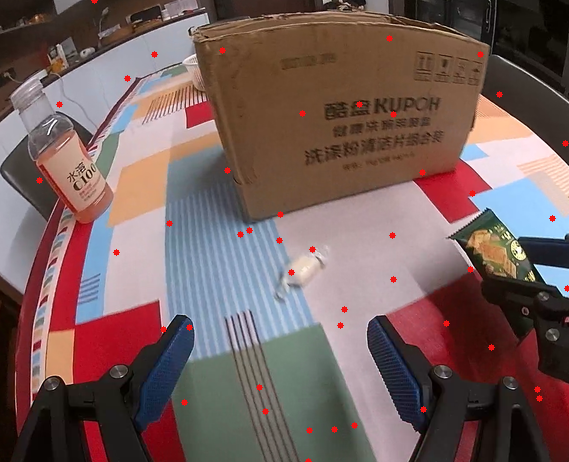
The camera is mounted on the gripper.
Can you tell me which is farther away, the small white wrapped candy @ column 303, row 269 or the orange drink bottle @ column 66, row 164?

The orange drink bottle

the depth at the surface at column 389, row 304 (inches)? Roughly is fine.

7 inches

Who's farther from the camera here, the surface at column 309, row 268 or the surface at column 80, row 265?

The surface at column 80, row 265

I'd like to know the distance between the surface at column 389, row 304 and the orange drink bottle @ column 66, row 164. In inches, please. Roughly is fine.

14 inches

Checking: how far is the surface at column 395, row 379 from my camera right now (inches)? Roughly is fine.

3 inches

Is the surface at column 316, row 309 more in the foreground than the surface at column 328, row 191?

Yes

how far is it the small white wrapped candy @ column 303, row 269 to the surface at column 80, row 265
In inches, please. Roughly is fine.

9 inches

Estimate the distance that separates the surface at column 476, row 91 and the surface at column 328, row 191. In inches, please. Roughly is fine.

7 inches

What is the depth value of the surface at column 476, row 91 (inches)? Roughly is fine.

6 inches

